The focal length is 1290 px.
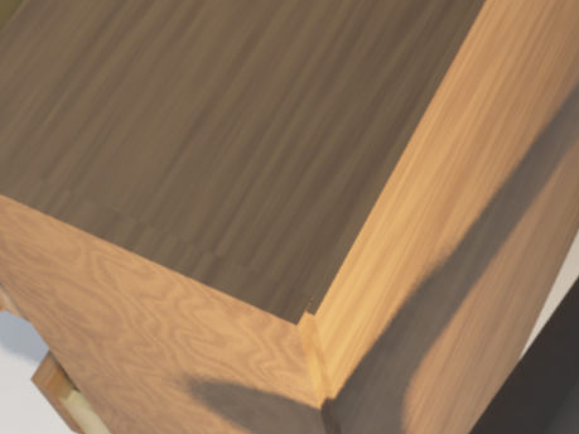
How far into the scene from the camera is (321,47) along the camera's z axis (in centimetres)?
47.9

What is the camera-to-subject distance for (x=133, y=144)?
1.534 feet

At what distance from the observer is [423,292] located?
0.580 m

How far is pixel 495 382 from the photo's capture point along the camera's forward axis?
960 millimetres

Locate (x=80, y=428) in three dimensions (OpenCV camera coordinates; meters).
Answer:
(-0.146, 0.148, 0.907)

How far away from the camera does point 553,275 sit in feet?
3.438

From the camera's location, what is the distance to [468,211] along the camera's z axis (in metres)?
0.607

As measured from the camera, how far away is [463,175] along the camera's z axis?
56.5 centimetres

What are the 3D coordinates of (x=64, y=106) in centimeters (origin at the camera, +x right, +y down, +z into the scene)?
(-8.3, -4.1, 47.9)

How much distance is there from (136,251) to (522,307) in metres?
0.545

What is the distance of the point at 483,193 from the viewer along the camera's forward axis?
24.63 inches

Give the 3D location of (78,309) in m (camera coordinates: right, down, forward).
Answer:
(-0.089, 0.039, 0.549)

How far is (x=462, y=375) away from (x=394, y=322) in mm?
255

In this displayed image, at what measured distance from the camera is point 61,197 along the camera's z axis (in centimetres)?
46.0

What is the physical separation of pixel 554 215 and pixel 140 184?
0.508 meters
